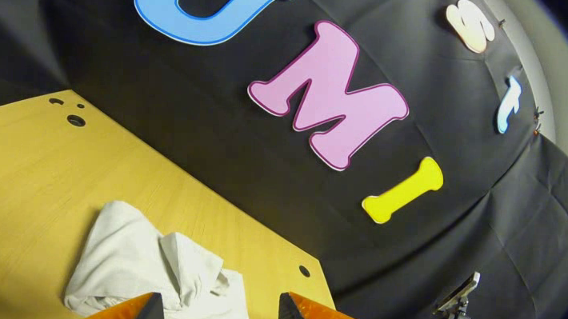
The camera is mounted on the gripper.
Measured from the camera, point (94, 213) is 0.334 metres away.
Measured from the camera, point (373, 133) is 0.638 metres away.
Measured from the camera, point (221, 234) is 0.600 metres away.
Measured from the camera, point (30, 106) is 0.374 metres away.
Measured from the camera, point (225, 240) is 0.595 metres away.
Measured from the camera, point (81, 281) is 0.185 metres away.
